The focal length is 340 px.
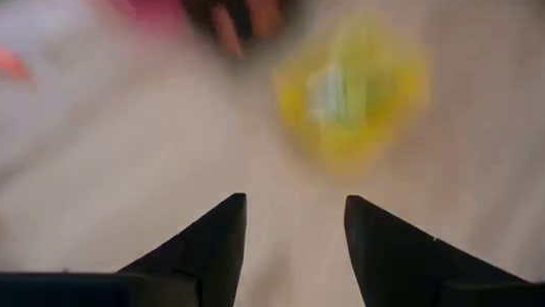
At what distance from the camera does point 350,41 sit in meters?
0.430

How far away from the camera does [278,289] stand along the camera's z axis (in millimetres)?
325

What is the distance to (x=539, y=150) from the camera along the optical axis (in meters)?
0.412

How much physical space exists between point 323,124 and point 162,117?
17.9 centimetres

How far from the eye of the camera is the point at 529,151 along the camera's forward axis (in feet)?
1.344

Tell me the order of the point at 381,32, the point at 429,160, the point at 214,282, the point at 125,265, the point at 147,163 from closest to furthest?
the point at 214,282 < the point at 125,265 < the point at 147,163 < the point at 429,160 < the point at 381,32

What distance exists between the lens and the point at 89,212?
1.079 feet

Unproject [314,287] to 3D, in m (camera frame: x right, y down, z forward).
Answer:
(0.041, 0.132, 0.329)

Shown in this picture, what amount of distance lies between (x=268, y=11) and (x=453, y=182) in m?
0.309

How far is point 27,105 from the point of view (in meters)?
0.359

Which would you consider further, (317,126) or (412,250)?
(317,126)

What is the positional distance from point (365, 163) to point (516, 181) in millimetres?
181

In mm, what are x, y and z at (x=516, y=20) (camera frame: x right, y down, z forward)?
(350, -191, 483)

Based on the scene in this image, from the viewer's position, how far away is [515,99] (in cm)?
43.4

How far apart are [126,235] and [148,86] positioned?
169mm

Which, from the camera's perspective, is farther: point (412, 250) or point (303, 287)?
point (303, 287)

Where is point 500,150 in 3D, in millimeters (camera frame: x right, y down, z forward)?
(273, -4, 406)

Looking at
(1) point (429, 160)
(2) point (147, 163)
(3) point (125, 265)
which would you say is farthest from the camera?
(1) point (429, 160)

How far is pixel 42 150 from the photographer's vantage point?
1.131 feet

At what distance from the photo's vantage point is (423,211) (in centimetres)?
36.9

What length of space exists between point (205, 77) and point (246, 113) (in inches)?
2.66

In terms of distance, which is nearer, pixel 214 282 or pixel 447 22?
pixel 214 282

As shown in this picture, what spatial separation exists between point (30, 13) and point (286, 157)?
363 millimetres
